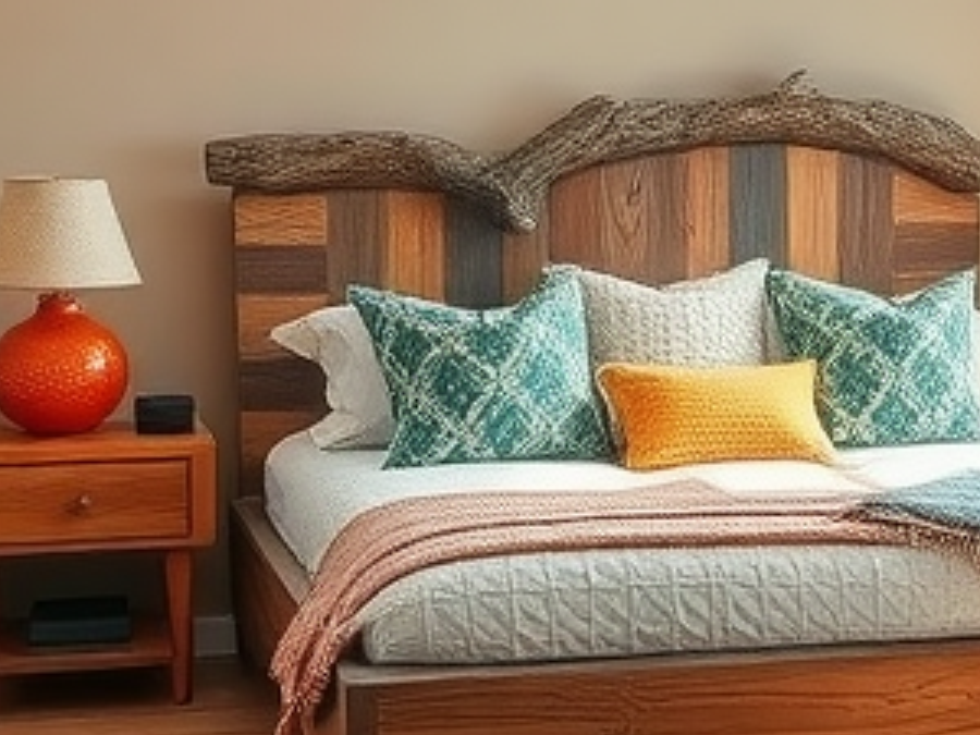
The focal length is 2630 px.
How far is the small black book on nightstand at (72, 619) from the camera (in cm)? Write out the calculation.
Edges: (23, 625), (133, 619)
Real span: about 22.9 cm
Apparent span = sqrt((133 - 23)^2 + (625 - 619)^2) = 110 px
Depth = focal length * real span / apparent span = 2630 * 22.9 / 110 = 547.5 cm
